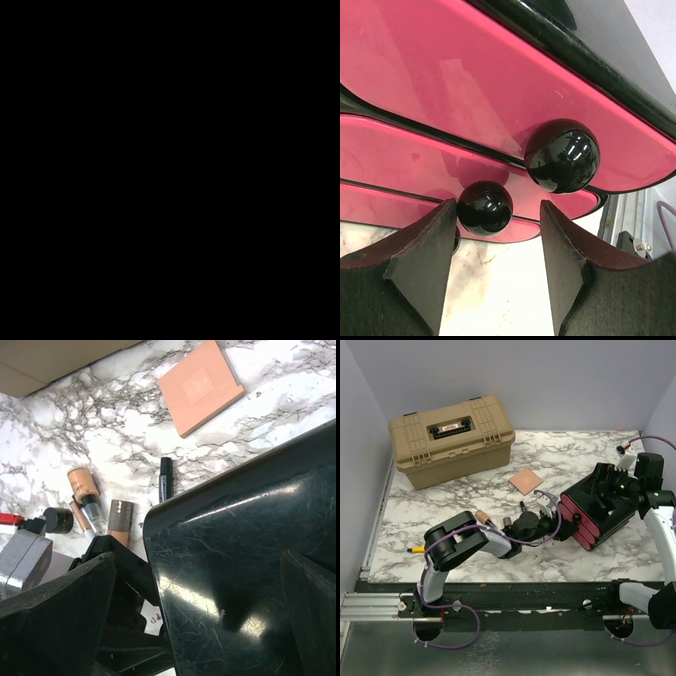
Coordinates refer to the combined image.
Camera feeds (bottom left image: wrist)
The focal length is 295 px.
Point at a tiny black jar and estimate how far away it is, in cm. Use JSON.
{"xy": [58, 520], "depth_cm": 49.4}
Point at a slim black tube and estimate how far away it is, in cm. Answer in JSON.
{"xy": [164, 478], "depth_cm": 40.5}
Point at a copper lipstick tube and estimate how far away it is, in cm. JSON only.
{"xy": [121, 521], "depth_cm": 43.3}
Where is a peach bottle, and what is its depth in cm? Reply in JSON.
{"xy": [81, 483], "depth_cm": 46.7}
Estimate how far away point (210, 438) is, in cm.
39.5
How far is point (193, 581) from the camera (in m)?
0.18
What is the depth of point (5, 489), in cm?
63.2
